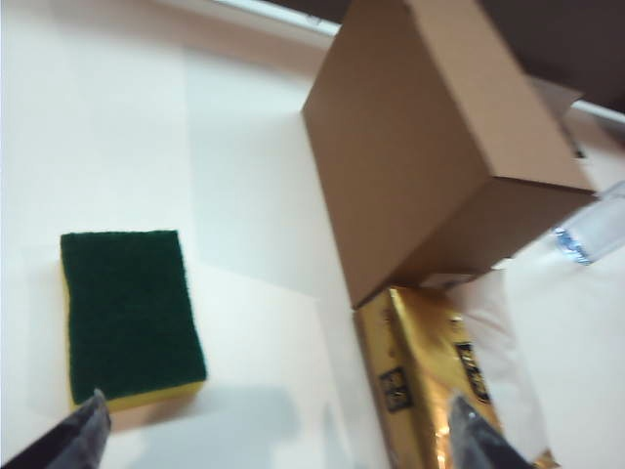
Of the tissue pack at (x=439, y=382) and the spot at (x=5, y=76), the one in front from the camera's view is the tissue pack at (x=439, y=382).
From the spot at (x=518, y=106) to the tissue pack at (x=439, y=382) it is 18.6 centimetres.
The distance separating the spot at (x=520, y=428) and the spot at (x=75, y=34) is roughly 47.7 centimetres.
The z-distance from the camera to the spot at (x=325, y=18) is 56.0 centimetres.
The image puts the spot at (x=479, y=339) at a depth of 31.7 centimetres.
The front-to-back separation from the spot at (x=80, y=318) back to the spot at (x=520, y=428) is 5.0 centimetres.
The depth of the spot at (x=518, y=106) is 29.1 centimetres.
